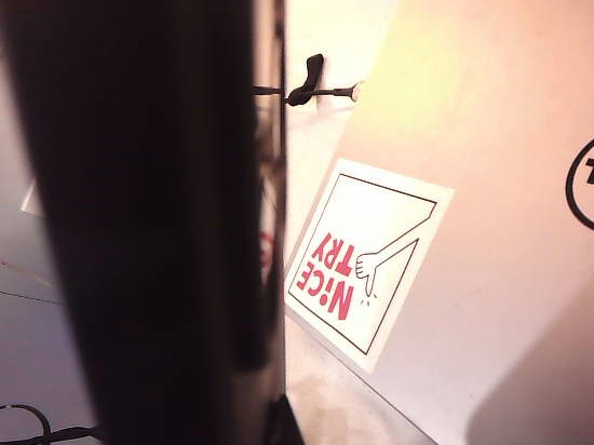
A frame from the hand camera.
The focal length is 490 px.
point (566, 180) camera depth:
17.8 cm
farthest of point (489, 85) and point (532, 202):
point (489, 85)
d(point (532, 202), point (366, 288)):
8.7 cm
distance from point (566, 180) to point (489, 85):
6.2 cm
deeper object, point (532, 243) vs point (366, 288):
point (366, 288)
nearest to cam (point (298, 193)|point (379, 431)):
point (379, 431)
